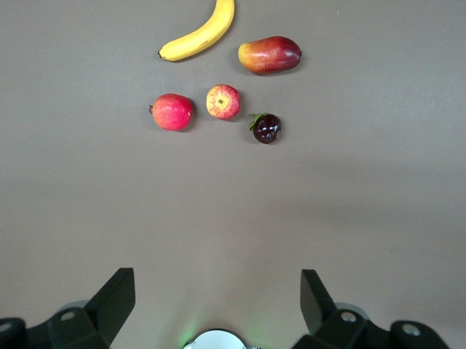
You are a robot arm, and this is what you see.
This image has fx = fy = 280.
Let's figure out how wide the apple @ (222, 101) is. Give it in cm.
6.5
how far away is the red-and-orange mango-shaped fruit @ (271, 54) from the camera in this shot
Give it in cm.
53.0
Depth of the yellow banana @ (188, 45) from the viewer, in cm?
55.7
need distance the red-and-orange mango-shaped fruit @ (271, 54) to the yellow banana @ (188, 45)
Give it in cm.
16.6
